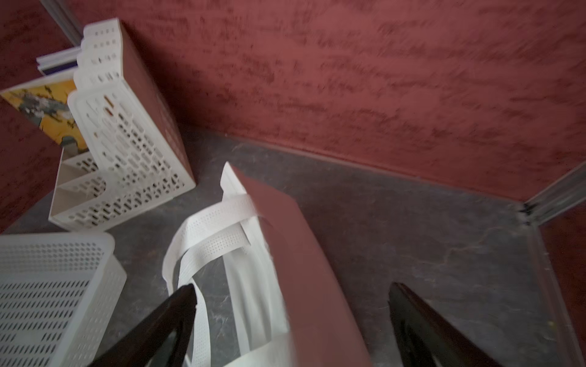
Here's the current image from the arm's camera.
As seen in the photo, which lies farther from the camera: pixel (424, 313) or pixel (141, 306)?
pixel (141, 306)
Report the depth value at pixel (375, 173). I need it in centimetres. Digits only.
51.9
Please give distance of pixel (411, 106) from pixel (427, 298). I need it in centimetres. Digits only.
33.2
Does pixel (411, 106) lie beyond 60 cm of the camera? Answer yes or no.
No.
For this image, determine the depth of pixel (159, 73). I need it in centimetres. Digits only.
58.7
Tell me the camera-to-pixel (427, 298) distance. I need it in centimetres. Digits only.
35.7
